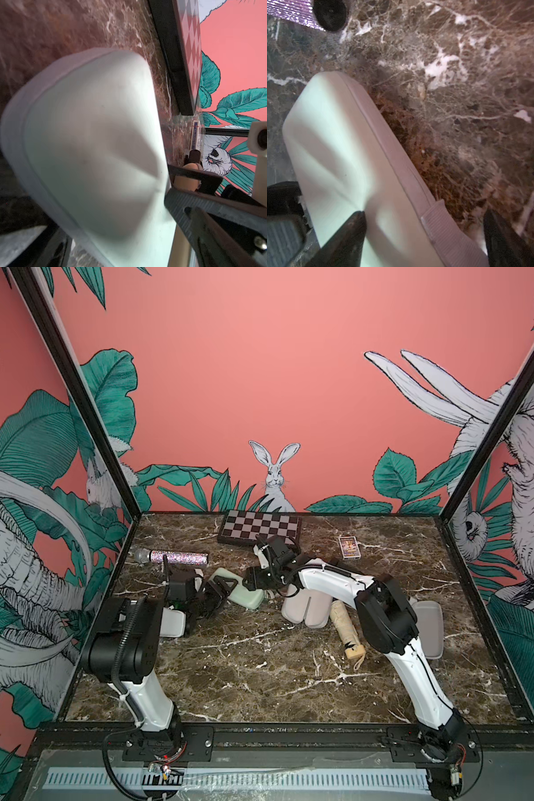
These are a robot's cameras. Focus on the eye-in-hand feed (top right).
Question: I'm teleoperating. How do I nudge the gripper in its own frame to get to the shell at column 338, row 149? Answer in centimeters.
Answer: left by 5.7, up by 2.5 and forward by 2.7

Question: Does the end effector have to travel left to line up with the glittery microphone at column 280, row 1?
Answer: yes

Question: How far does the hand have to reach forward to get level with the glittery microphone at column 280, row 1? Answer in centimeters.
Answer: 14.7

